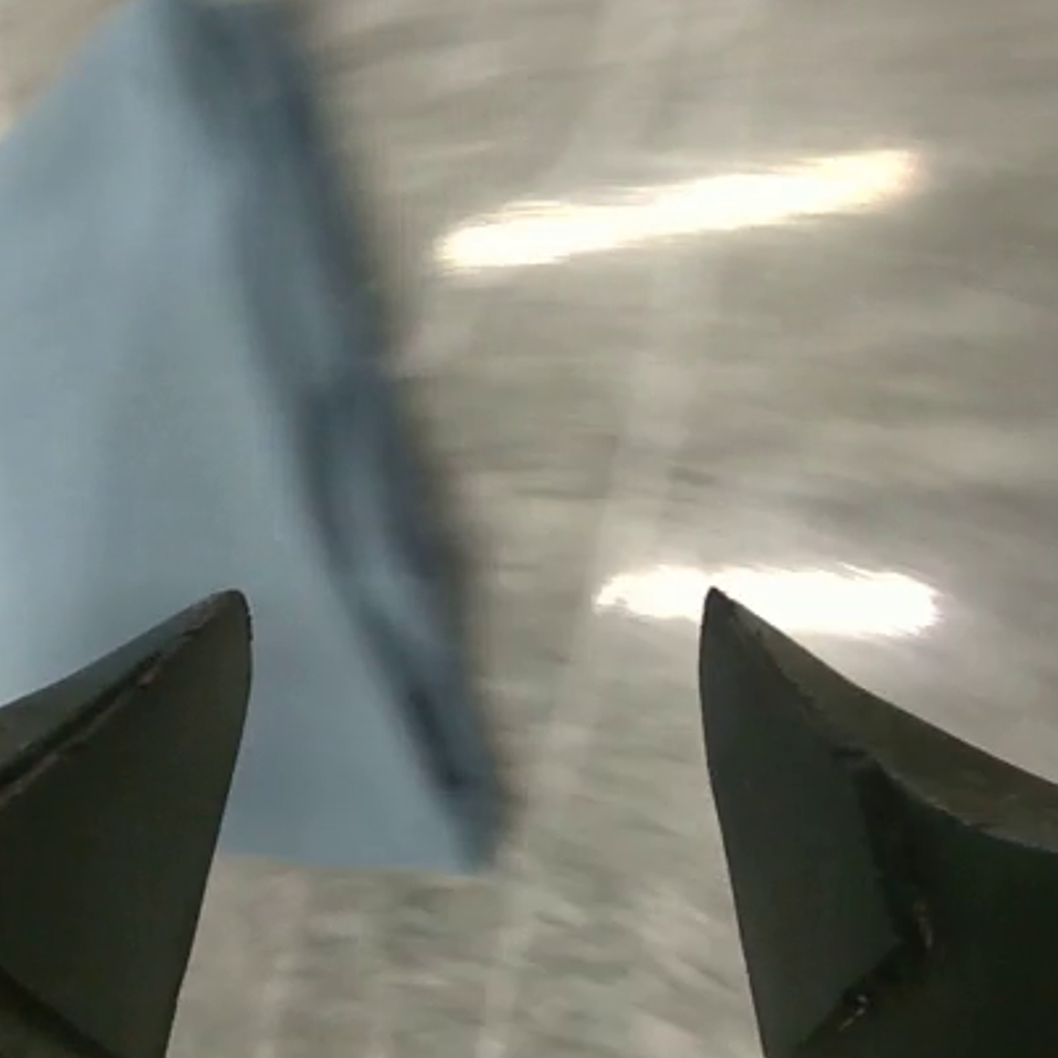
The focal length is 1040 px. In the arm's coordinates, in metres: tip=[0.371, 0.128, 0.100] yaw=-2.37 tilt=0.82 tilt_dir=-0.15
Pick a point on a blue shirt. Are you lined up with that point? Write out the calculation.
Blue shirt: at (249, 539)
Where the gripper would land if it went straight down: (711, 494)
Error right in the image ≈ -0.114 m
Error up in the image ≈ -0.022 m
Image right, in the arm's axes = (cos(yaw), sin(yaw)) = (cos(-2.37), sin(-2.37)) = (-0.717, -0.697)
Image up, in the arm's axes = (-sin(yaw), cos(yaw)) = (0.697, -0.717)
Move = error right · image right + error up · image up = -0.114 · (-0.717, -0.697) + (-0.022) · (0.697, -0.717) = (0.066, 0.095) m
Target = tip + move = (0.371, 0.128) + (0.066, 0.095) = (0.437, 0.223) m
Length of the move = √(0.066² + 0.095²) = 0.116 m
Lined up (within 0.02 m)? 0.116 ≥ 0.02, so no
